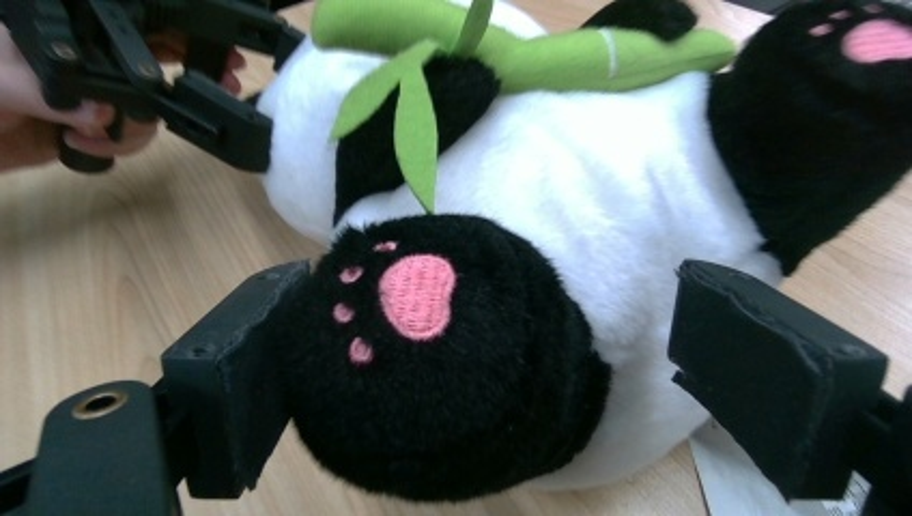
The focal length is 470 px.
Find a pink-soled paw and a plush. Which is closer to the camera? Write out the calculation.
Pink-soled paw: pixel (420, 278), depth ≈ 7.7 cm
Plush: pixel (510, 207), depth ≈ 10.7 cm
Comparison: 7.7 < 10.7
Answer: pink-soled paw
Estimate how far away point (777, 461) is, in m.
0.068
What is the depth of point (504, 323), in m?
0.073
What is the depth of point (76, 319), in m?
0.225
